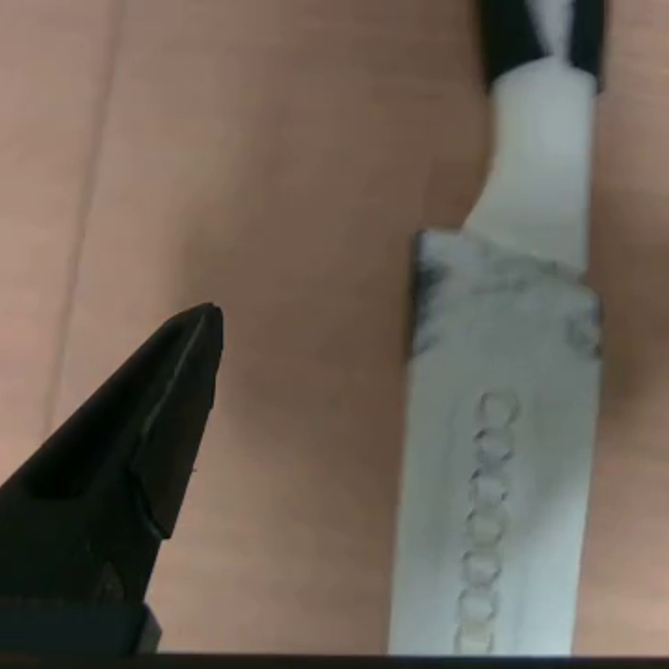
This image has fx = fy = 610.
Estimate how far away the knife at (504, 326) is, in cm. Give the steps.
True span ~ 4.9 cm
Edge pixels: (414, 321), (599, 333)
Span in the image = sqrt((599 - 414)**2 + (333 - 321)**2) = 185 px
Distance from the camera = focal length * true span / span in the image = 610 * 4.9 / 185 = 16.2 cm
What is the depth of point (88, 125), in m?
0.18
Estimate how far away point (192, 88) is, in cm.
18.1
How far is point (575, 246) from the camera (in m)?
0.17
